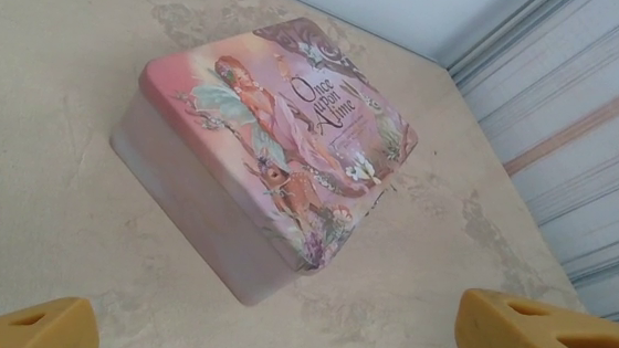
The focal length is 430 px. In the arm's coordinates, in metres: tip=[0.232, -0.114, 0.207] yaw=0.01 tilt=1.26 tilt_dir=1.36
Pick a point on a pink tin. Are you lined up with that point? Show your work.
Pink tin: pixel (273, 168)
Where the gripper would land if lowered straight down: below the image
Error right in the image ~ 0.072 m
Error up in the image ~ 0.157 m
Image right, in the arm's axes = (cos(yaw), sin(yaw)) = (cos(0.01), sin(0.01)) = (1.000, 0.010)
Image up, in the arm's axes = (-sin(yaw), cos(yaw)) = (-0.010, 1.000)
Move = error right * image right + error up * image up = 0.072 * (1.000, 0.010) + 0.157 * (-0.010, 1.000) = (0.070, 0.158) m
Goal = tip + move = (0.232, -0.114) + (0.070, 0.158) = (0.302, 0.044) m
Distance to move = sqrt(0.070**2 + 0.158**2) = 0.173 m
Lined up (within 0.02 m)? 0.173 >= 0.02, so no
